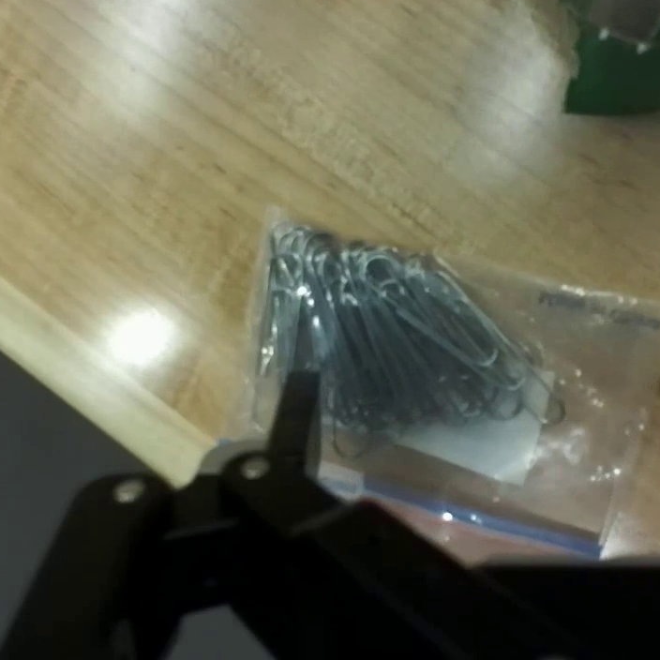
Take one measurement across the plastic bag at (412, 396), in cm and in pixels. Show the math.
Physical size ≈ 10.4 cm
Edge pixels: (252, 360), (638, 448)
Size in pixels = √((638 − 252)² + (448 − 360)²) = 396 px
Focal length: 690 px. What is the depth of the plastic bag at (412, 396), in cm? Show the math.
Depth = focal length × physical size / size in pixels = 690 × 10.4 / 396 = 18.1 cm
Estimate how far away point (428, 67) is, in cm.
16.9
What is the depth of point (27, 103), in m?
0.194
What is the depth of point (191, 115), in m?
0.184
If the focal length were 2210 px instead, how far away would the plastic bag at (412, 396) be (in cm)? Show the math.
Depth = focal length × physical size / size in pixels = 2210 × 10.4 / 396 = 58.0 cm
